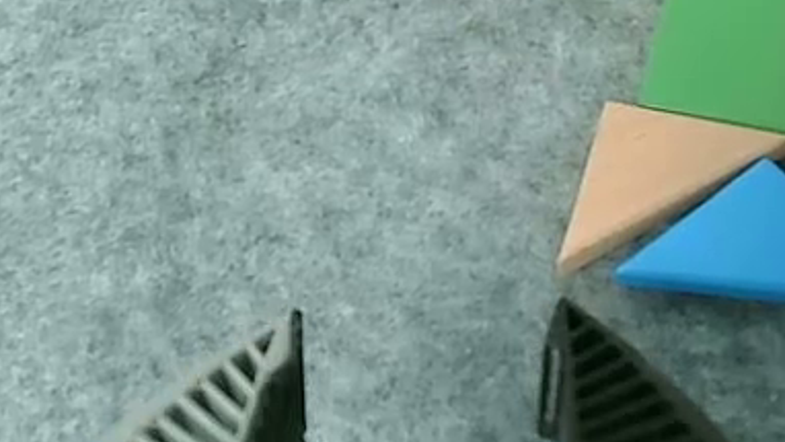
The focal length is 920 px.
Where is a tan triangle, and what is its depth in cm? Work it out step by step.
Position in the image: (650, 179)
Opposite edges: (618, 104), (681, 213)
Size in the image = √((681 − 618)² + (213 − 104)²) = 126 px
Actual size ≈ 2.2 cm
Distance from the camera = focal length × actual size / size in the image = 920 × 2.2 / 126 = 16.1 cm
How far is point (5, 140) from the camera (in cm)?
20.5
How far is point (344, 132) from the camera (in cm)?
18.7
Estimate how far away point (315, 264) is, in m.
0.177
